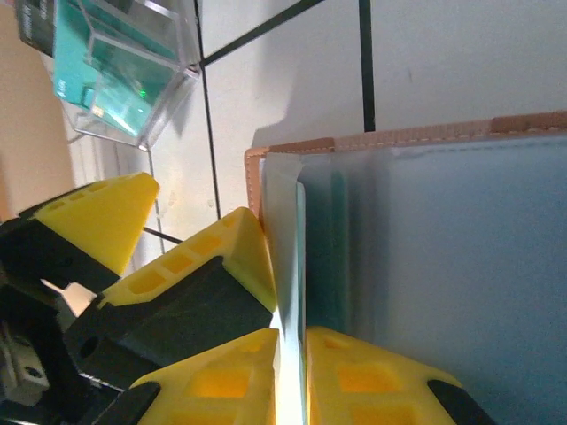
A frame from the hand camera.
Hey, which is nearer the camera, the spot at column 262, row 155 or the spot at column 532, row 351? spot at column 532, row 351
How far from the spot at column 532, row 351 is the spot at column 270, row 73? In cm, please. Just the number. 11.6
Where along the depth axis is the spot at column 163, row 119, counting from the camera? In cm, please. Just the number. 21.7
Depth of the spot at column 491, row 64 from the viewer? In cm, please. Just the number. 7.3
